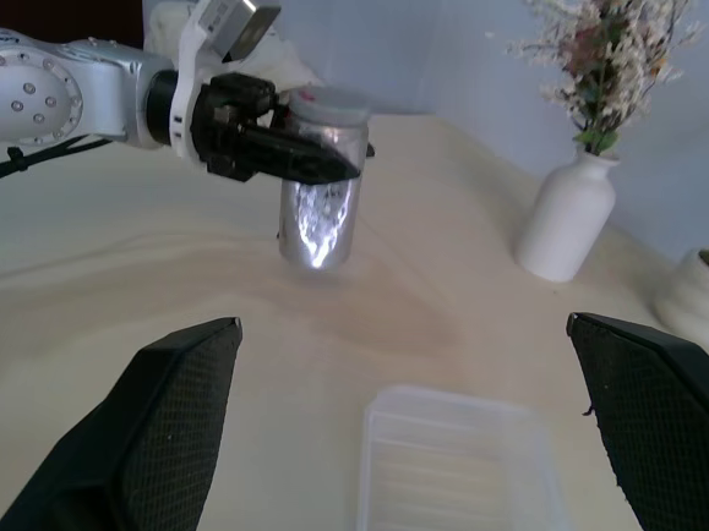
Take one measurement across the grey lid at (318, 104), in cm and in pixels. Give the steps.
Physical size ≈ 5.5 cm
Edge pixels: (289, 101), (370, 111)
Apparent size = √((370 − 289)² + (111 − 101)²) = 82 px
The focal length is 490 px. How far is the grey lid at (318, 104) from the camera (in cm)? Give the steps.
Distance = focal length × physical size ÷ apparent size = 490 × 5.5 ÷ 82 = 32.9 cm
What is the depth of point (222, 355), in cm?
9.2
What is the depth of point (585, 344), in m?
0.10
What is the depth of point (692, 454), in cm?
6.5
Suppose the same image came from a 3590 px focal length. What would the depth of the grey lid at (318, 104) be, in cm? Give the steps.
Distance = focal length × physical size ÷ apparent size = 3590 × 5.5 ÷ 82 = 240.8 cm
